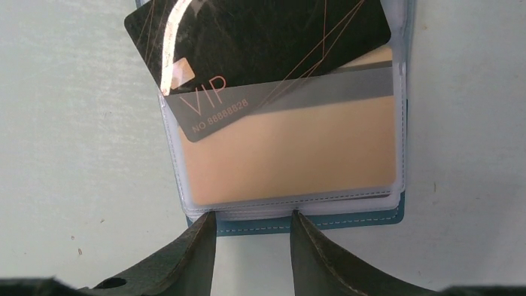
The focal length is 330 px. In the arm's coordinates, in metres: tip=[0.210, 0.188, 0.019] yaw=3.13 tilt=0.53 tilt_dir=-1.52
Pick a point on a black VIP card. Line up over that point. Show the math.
Black VIP card: at (232, 52)
Spot straight below the gripper: (252, 217)
Offset right in the image ~ -0.008 m
Offset up in the image ~ 0.071 m
Image right, in the arm's axes = (cos(yaw), sin(yaw)) = (cos(3.13), sin(3.13)) = (-1.000, 0.012)
Image up, in the arm's axes = (-sin(yaw), cos(yaw)) = (-0.012, -1.000)
Move = offset right * image right + offset up * image up = -0.008 * (-1.000, 0.012) + 0.071 * (-0.012, -1.000) = (0.007, -0.071) m
New position = tip + move = (0.210, 0.188) + (0.007, -0.071) = (0.217, 0.117) m
Length of the move = sqrt(0.007**2 + (-0.071)**2) = 0.071 m
Lined up to begin with (within 0.02 m)? 0.071 >= 0.02, so no
